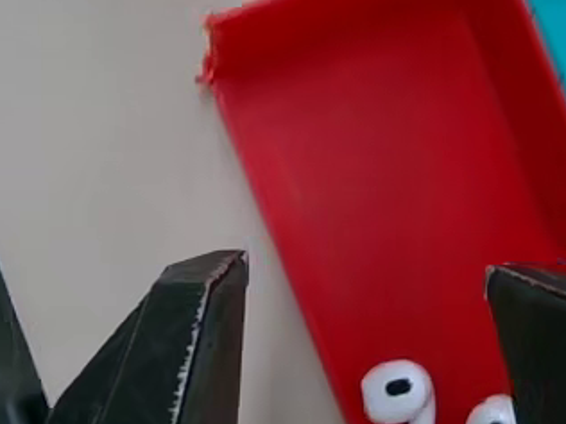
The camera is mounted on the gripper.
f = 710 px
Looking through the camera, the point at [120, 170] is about 17.4 centimetres away.
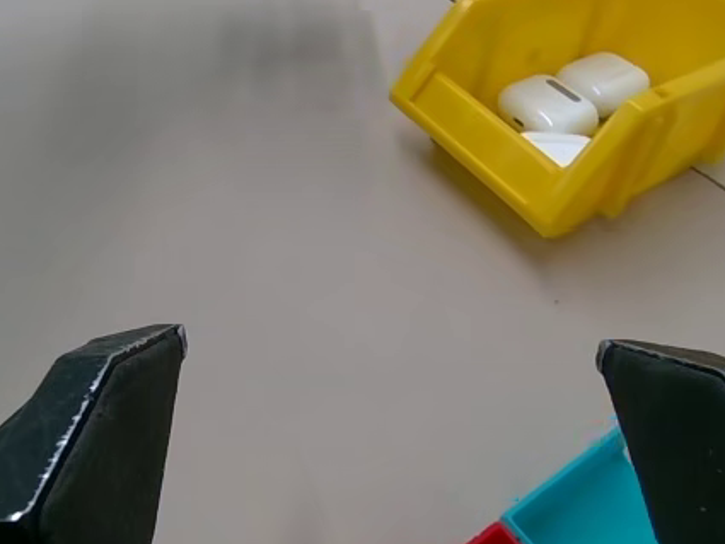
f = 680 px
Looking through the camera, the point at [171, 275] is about 27.7 centimetres away.
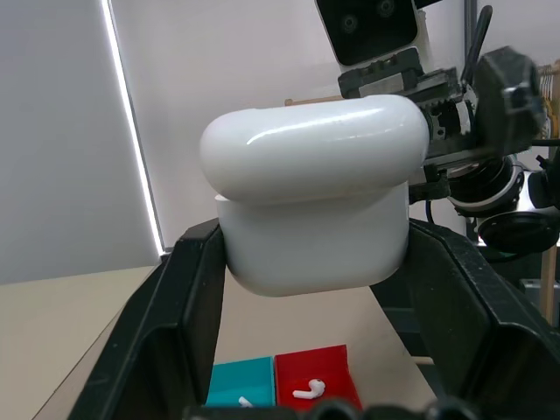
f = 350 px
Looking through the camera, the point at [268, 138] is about 7.3 centimetres away.
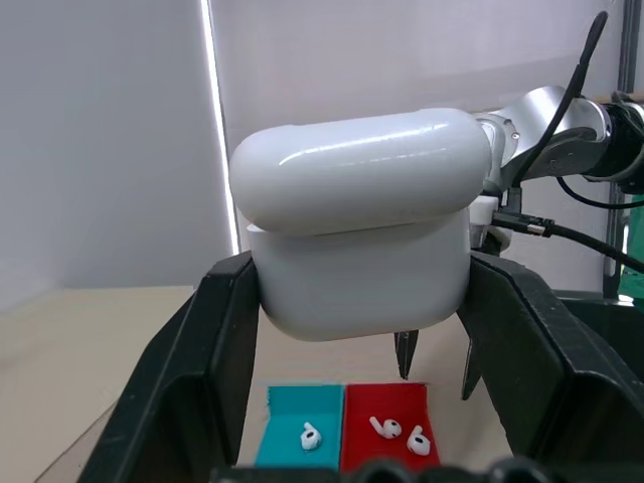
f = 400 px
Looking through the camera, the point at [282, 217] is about 7.6 centimetres away.
